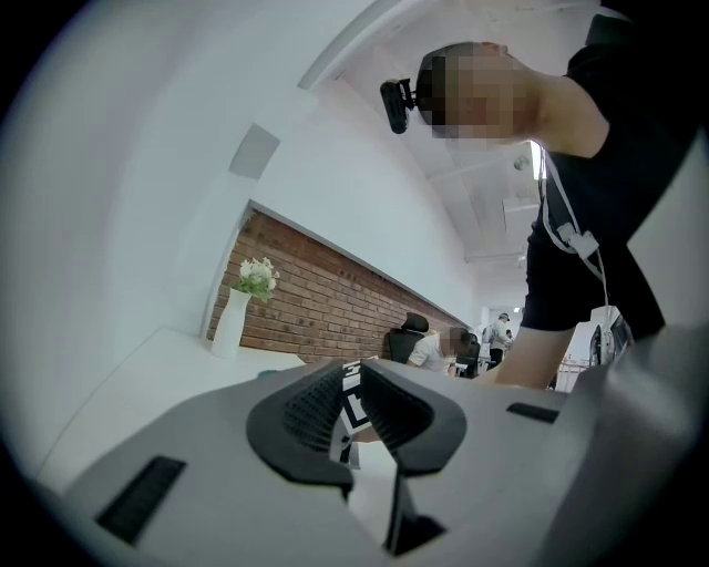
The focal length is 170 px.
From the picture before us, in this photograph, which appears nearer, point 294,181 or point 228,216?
point 228,216

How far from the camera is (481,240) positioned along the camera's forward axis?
286.4cm

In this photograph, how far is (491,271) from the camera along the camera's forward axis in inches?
151.26

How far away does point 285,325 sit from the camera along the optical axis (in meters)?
0.911

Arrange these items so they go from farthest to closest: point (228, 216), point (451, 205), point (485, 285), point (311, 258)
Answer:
1. point (485, 285)
2. point (451, 205)
3. point (311, 258)
4. point (228, 216)

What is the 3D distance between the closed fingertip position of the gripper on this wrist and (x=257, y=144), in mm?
820

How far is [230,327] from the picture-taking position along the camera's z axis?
478mm

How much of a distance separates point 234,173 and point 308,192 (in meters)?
0.399

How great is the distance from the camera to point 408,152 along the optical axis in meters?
1.652

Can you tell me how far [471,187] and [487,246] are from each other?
1.794 metres

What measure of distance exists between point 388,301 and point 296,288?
895mm

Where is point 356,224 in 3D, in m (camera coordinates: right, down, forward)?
(0.018, -0.391, 1.090)

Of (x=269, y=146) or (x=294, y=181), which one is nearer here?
(x=269, y=146)

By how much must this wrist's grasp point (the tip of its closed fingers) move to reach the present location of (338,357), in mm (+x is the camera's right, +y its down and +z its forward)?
(-118, 496, 1048)

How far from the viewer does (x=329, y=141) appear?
3.026 ft

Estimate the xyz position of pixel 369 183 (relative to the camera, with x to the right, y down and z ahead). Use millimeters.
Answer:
(123, -766, 1179)

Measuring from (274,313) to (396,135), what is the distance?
2.139m

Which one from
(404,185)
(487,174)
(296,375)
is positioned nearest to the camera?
(296,375)

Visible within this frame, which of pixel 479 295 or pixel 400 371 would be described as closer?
pixel 400 371

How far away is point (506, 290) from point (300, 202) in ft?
16.553

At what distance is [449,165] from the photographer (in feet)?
5.516

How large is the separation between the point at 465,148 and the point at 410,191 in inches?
40.35

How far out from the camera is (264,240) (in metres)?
0.830

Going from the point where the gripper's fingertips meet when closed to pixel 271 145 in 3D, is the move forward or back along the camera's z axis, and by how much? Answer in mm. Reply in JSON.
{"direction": "forward", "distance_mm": 414}

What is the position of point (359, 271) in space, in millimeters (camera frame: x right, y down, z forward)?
(46, -80, 1292)

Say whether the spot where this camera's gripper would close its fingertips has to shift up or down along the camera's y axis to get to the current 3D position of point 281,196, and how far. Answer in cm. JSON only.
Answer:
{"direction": "up", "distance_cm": 48.7}

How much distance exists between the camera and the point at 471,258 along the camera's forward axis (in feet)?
10.421
